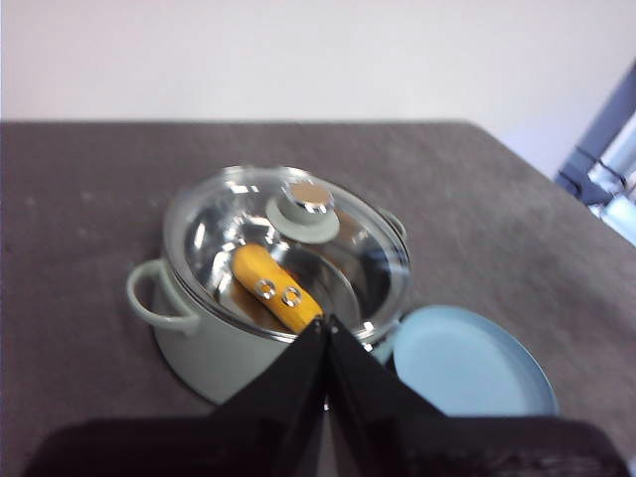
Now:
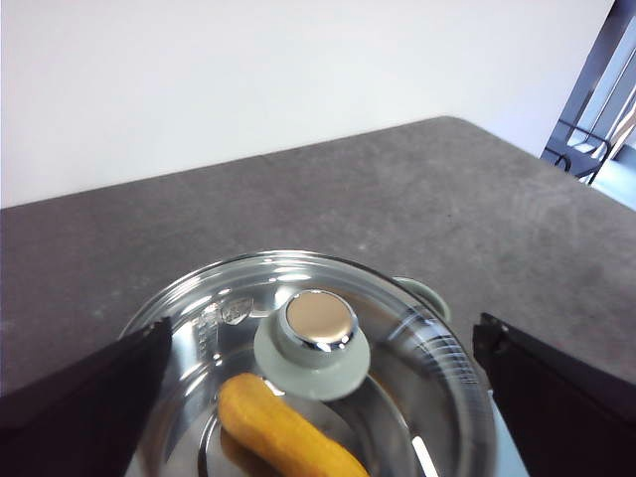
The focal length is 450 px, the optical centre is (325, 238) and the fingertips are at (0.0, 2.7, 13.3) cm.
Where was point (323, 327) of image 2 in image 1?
[311, 199]
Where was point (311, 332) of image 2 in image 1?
[303, 199]
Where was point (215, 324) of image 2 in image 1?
[242, 214]
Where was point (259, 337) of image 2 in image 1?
[271, 206]
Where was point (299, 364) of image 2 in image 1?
[292, 220]
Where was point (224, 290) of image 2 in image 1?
[252, 185]
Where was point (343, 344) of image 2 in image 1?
[321, 212]
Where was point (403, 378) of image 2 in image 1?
[359, 271]
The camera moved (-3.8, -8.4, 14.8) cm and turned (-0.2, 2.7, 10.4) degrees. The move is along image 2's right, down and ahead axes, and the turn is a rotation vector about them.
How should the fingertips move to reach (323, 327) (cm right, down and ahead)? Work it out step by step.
In image 1: (311, 199)
Lens distortion: small
Corrected for the turn = (311, 199) rotated by (0.2, -2.7, -10.4) degrees = (283, 202)
Disparity in y = 202 − 327 = -125 px
Pixels from centre = 202 − 238 = -36 px
Depth = (focal length × move down − pixels from centre × move ahead) / disparity = (450 × (-8.4) − (-36) × 14.8) / (-125) = (-3780 − (-532.8)) / (-125) = -3247.2 / (-125) = 26.0 cm
Right of the camera = (x − centre x) × depth / focal length = (323 − 325) × 26.0 / 450 = -0.1 cm
Down from the camera = (y − centre y) × depth / focal length = (327 − 238) × 26.0 / 450 = 5.1 cm
From the fingertips = (right, down, depth) − fingertips = (-0.1, 5.1, 26.0) − (0.0, 2.7, 13.3) = (-0.1, 2.4, 12.7) cm
Would the fingertips close on that exact spot? no
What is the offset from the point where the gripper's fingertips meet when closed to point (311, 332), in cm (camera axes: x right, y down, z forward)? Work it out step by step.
In image 1: (303, 199)
Lens distortion: small
Corrected for the turn = (303, 199) rotated by (0.2, -2.7, -10.4) degrees = (275, 204)
Disparity in y = 204 − 332 = -128 px
Pixels from centre = 204 − 238 = -34 px
Depth = (focal length × move down − pixels from centre × move ahead) / disparity = (450 × (-8.4) − (-34) × 14.8) / (-128) = (-3780 − (-503.2)) / (-128) = -3276.8 / (-128) = 25.6 cm
Right of the camera = (x − centre x) × depth / focal length = (311 − 325) × 25.6 / 450 = -0.8 cm
Down from the camera = (y − centre y) × depth / focal length = (332 − 238) × 25.6 / 450 = 5.3 cm
From the fingertips = (right, down, depth) − fingertips = (-0.8, 5.3, 25.6) − (0.0, 2.7, 13.3) = (-0.8, 2.6, 12.3) cm
Would the fingertips close on that exact spot? no
